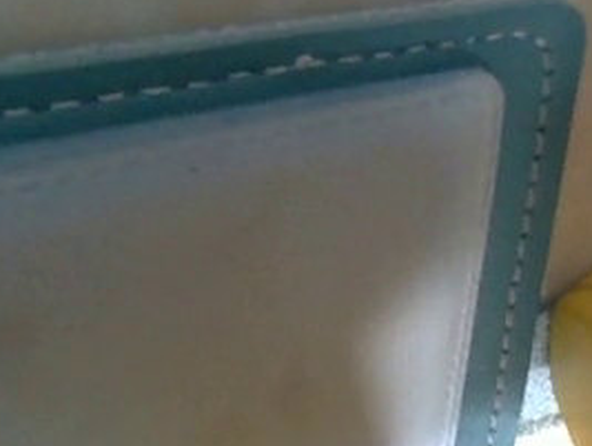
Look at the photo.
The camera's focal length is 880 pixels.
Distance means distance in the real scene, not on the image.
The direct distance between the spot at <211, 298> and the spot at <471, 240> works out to 2.8 centimetres.
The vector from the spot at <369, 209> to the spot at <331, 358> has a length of 1.6 centimetres.
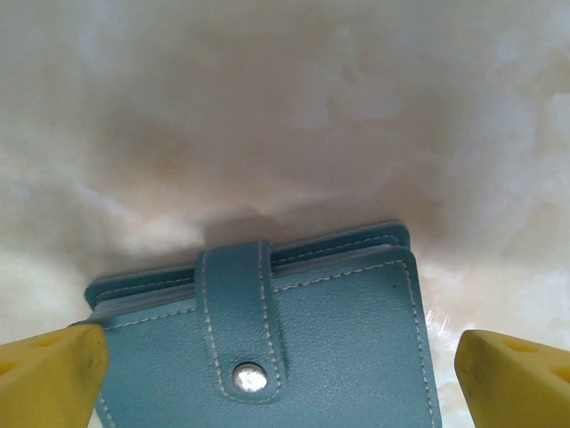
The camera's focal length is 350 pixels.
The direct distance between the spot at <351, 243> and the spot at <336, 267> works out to 1.2 centimetres.
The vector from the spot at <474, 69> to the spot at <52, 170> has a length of 12.1 centimetres.
